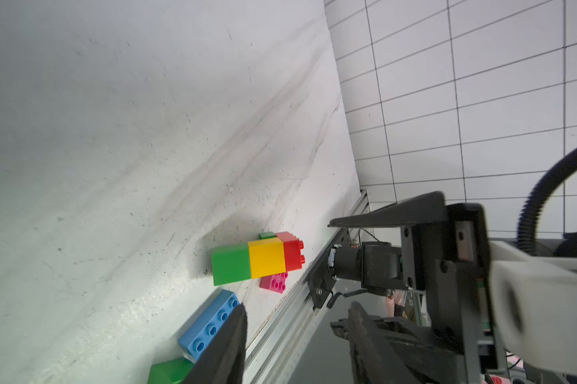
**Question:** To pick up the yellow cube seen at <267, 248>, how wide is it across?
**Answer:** 0.037 metres wide.

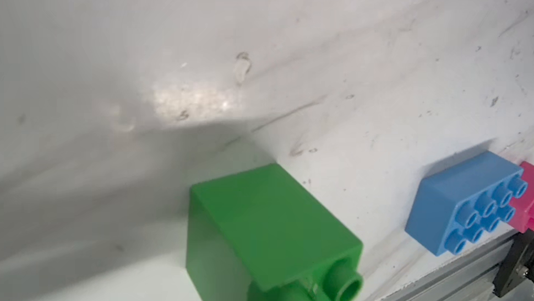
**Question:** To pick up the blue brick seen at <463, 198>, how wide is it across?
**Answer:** 0.036 metres wide.

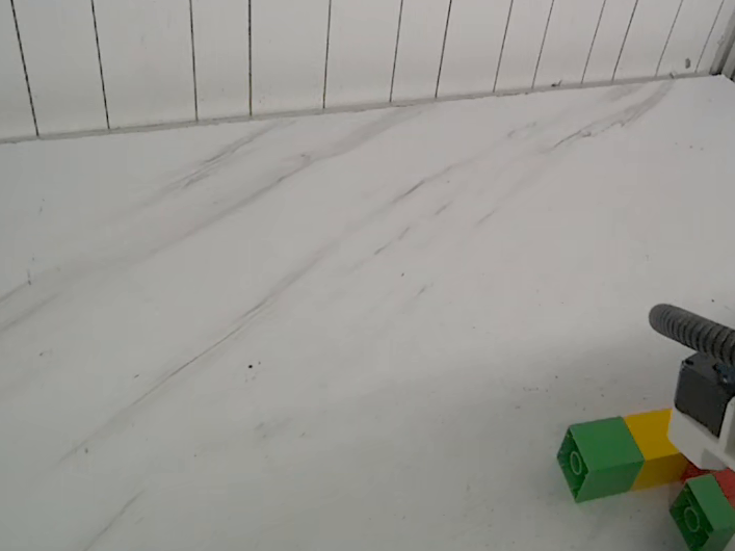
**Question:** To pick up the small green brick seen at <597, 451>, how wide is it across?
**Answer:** 0.048 metres wide.

